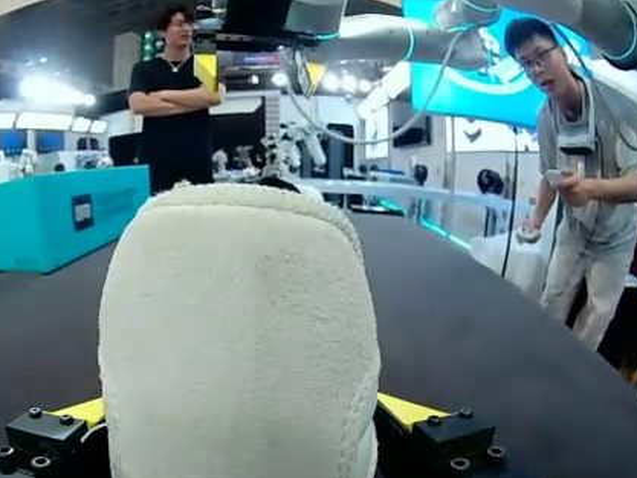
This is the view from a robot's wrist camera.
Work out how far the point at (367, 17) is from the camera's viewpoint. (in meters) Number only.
0.50
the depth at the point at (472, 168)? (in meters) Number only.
3.76
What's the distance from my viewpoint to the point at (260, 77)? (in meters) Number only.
4.61
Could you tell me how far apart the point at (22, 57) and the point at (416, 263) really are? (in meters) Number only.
6.57
